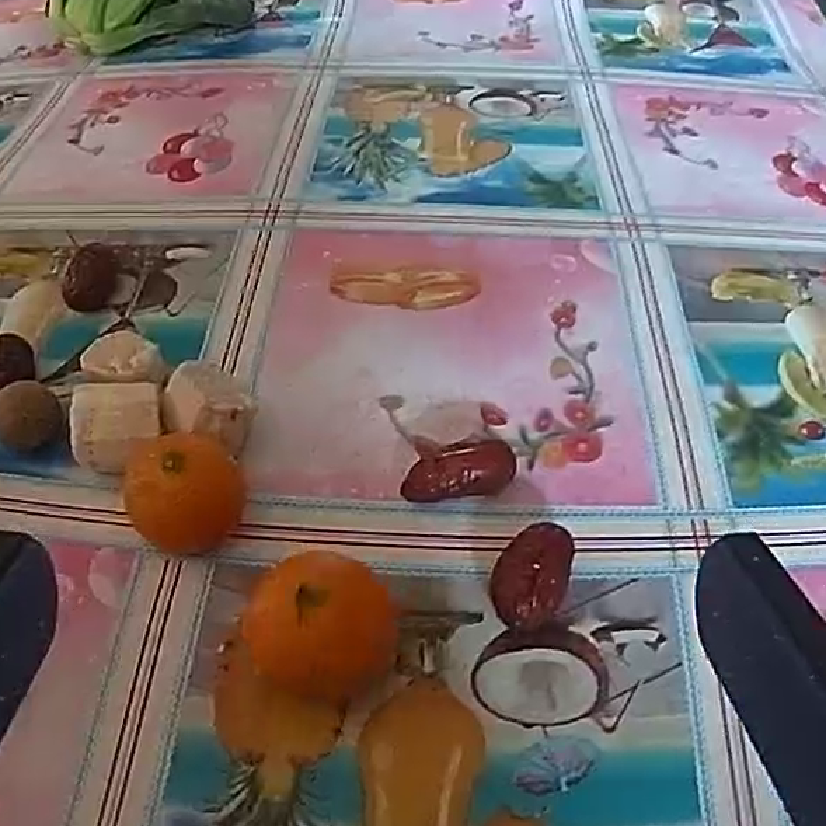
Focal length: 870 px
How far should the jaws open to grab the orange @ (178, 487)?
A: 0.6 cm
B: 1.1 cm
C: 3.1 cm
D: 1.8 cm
C
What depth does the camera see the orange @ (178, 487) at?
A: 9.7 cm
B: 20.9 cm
B
